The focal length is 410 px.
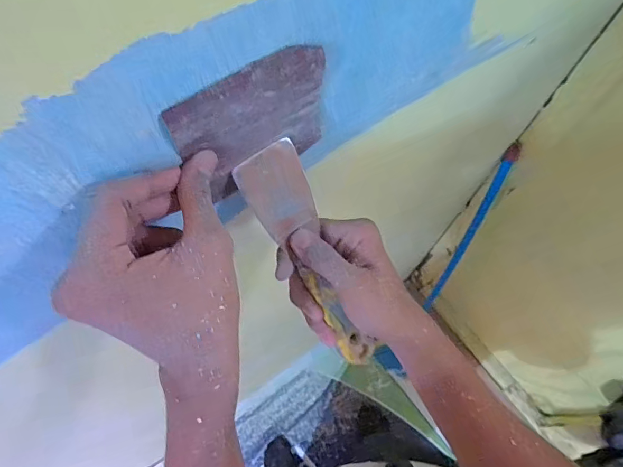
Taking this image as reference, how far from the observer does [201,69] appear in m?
0.189

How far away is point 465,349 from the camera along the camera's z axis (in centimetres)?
149.0

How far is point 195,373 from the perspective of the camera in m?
0.217

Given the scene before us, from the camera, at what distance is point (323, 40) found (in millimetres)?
228

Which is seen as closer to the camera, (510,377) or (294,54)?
(294,54)

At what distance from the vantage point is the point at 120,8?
24.76 inches

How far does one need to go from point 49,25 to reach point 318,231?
55.8cm

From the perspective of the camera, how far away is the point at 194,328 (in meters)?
0.206

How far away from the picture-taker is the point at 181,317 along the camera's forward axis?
20.3 centimetres

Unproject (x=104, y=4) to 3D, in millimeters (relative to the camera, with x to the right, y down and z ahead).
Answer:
(-323, -356, 612)

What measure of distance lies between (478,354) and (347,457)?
57.0 centimetres

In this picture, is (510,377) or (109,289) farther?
(510,377)

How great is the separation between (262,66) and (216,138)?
4.9cm

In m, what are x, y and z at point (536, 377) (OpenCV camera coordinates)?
(0.696, 0.451, 1.320)

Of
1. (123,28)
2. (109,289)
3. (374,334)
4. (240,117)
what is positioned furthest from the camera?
(123,28)

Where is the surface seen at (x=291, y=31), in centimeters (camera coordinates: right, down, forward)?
(-1.1, -10.4, 20.9)

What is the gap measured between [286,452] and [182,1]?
133.4cm

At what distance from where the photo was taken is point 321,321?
312 millimetres

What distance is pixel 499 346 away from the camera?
138.1 cm

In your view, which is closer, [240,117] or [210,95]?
[210,95]

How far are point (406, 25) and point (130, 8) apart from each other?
1.819 feet

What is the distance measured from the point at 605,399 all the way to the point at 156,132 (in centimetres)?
135.1

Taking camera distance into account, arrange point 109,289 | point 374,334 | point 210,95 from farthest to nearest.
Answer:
1. point 374,334
2. point 210,95
3. point 109,289
